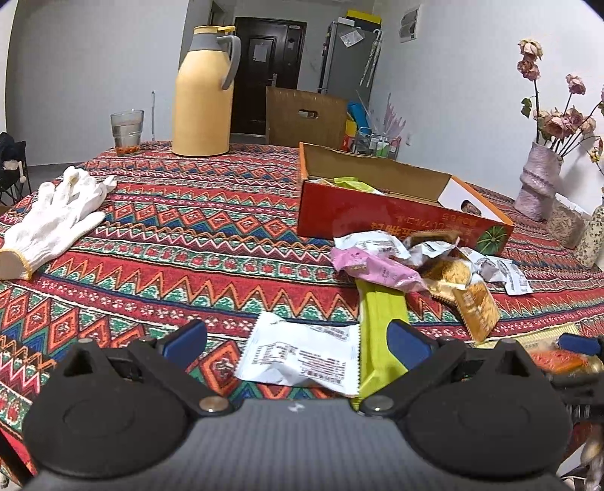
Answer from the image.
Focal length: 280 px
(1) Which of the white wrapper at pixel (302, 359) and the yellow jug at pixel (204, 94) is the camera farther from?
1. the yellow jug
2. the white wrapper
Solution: 1. the yellow jug
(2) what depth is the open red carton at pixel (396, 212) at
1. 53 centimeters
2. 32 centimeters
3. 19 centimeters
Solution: 2. 32 centimeters
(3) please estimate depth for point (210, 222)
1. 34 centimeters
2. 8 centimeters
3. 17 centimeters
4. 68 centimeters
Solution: 1. 34 centimeters
